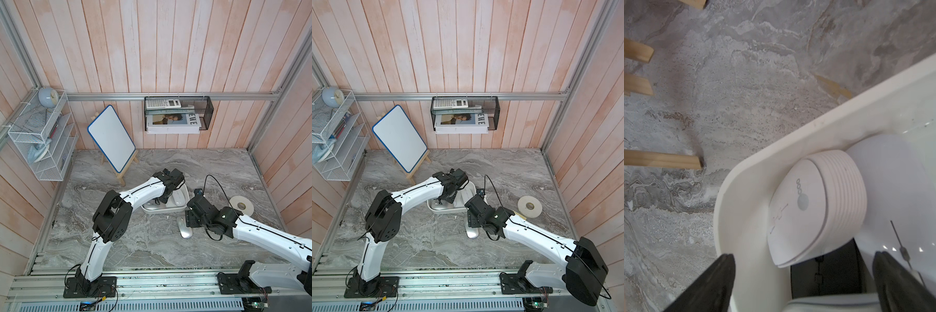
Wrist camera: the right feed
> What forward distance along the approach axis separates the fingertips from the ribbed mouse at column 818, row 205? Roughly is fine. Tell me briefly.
15 mm along the approach axis.
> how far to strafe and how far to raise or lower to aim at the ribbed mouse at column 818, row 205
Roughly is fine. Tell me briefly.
Go 8 mm to the right and 22 mm up.
